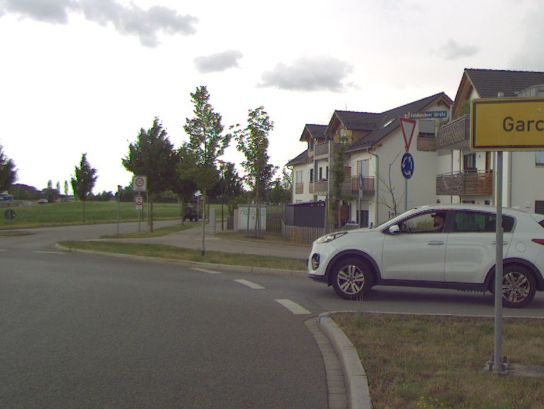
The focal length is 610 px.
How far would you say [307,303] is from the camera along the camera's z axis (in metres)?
9.10

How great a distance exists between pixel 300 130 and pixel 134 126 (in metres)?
23.3

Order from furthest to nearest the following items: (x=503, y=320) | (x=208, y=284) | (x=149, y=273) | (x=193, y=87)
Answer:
(x=193, y=87), (x=149, y=273), (x=208, y=284), (x=503, y=320)

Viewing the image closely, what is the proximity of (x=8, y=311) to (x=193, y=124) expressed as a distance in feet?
41.5

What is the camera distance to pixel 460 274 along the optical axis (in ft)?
31.8

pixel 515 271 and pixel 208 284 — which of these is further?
pixel 208 284

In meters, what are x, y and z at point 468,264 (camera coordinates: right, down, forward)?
(3.22, 0.95, 9.64)

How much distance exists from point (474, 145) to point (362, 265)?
16.3 feet

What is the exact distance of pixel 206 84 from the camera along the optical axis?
20.7m

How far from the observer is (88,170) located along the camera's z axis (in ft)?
190

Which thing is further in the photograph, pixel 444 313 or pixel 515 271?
pixel 515 271

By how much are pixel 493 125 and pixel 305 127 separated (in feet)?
177

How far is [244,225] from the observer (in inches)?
1364

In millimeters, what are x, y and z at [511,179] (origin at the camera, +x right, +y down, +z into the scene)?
(12650, -1286, 30831)

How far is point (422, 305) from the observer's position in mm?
9031

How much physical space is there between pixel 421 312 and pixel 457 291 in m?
3.11

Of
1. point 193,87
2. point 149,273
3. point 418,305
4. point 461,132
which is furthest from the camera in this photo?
point 193,87

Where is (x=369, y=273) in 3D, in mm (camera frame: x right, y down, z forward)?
(1635, 1115, 10000)

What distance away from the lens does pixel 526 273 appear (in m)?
9.42

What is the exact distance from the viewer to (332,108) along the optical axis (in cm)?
4963

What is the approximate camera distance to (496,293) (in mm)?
10502

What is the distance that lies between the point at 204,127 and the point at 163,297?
1123 centimetres

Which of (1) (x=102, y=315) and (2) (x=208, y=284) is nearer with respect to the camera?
(1) (x=102, y=315)
